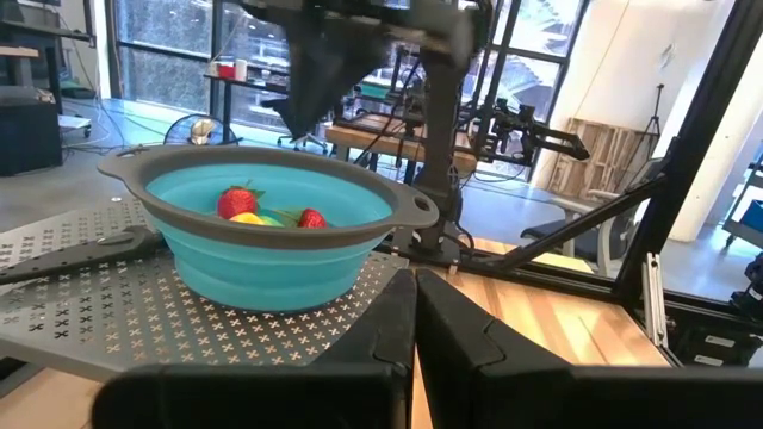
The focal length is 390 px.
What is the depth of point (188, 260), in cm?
23.6
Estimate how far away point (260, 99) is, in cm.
377.5
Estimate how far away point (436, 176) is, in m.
0.619
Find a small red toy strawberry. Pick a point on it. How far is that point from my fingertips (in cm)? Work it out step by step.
Where the fingertips would meet: pixel (419, 285), depth ≈ 11.0 cm
Small red toy strawberry: pixel (236, 201), depth ≈ 31.3 cm
Forward = object depth − fingertip depth = 31.3 − 11.0 = 20.3 cm
Right of the fingertips ≈ -13.0 cm
Down from the fingertips ≈ -3.2 cm
Total distance = √(forward² + right² + down²) = √(20.3² + (-13.0)² + (-3.2)²) = 24.3 cm
